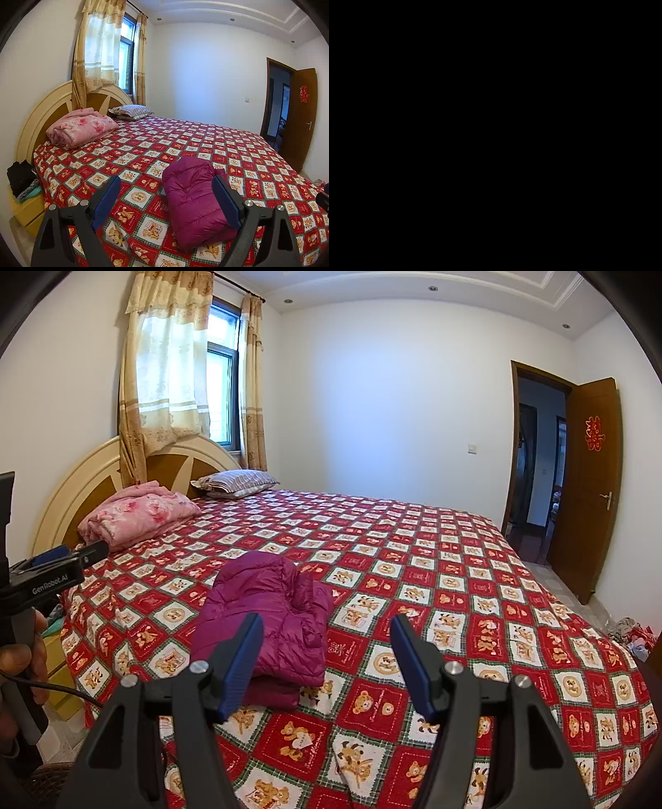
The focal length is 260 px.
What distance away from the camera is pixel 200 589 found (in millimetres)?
587

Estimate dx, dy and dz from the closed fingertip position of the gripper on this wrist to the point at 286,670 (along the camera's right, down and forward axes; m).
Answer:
(-0.050, 0.117, 0.176)

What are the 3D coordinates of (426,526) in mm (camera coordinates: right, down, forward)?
(476, -123, 1104)

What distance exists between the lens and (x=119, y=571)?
2.074 ft

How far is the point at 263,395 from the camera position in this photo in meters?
2.103

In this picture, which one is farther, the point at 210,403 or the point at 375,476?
the point at 375,476

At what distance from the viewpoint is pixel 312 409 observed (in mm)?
2296

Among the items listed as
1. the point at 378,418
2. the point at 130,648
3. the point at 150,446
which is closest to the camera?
the point at 130,648

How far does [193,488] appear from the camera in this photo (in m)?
1.604

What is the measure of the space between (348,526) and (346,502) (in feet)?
1.498

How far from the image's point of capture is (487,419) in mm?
1769

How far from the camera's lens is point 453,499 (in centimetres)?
220.0

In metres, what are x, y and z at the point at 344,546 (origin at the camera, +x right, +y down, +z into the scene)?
(0.071, -0.022, 0.855)

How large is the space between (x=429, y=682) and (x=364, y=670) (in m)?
0.341

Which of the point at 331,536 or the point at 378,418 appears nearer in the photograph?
the point at 331,536

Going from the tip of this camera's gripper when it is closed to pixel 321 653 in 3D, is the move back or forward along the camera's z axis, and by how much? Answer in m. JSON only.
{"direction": "forward", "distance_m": 0.226}

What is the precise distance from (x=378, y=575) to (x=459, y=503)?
1.987 meters

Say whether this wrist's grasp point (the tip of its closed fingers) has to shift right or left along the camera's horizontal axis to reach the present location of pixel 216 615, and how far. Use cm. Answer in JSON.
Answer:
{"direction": "left", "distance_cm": 18.6}

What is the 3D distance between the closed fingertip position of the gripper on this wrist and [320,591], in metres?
0.390

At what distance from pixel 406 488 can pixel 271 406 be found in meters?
1.630

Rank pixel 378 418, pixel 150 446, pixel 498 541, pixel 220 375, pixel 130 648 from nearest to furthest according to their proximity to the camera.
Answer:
1. pixel 130 648
2. pixel 498 541
3. pixel 150 446
4. pixel 220 375
5. pixel 378 418

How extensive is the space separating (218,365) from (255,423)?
0.691 metres

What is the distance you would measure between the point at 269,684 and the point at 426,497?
7.749ft

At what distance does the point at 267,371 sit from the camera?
6.705 feet

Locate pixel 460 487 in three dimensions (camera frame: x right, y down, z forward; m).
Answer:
(1.312, -0.630, 2.135)

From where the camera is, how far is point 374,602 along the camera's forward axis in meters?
0.568

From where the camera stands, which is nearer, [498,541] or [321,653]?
[321,653]
